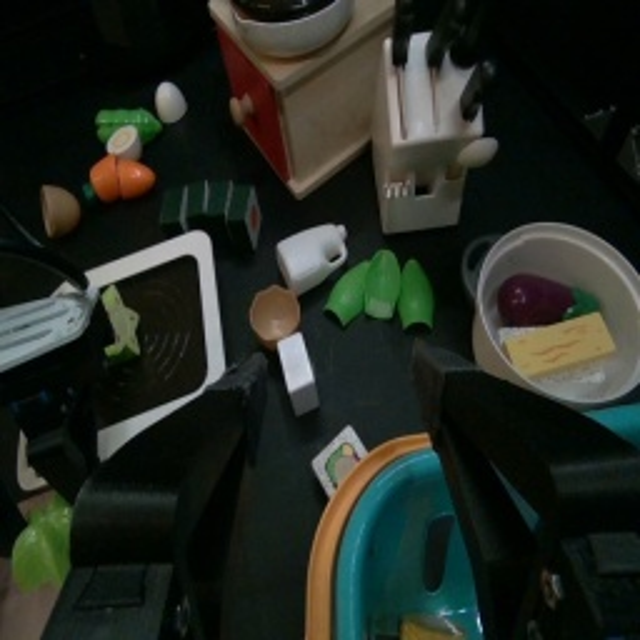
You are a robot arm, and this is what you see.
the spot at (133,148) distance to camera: 18.6 inches
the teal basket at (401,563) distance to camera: 8.8 inches
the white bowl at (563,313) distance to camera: 12.4 inches
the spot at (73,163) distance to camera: 20.5 inches
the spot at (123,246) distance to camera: 17.2 inches
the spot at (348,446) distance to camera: 11.6 inches
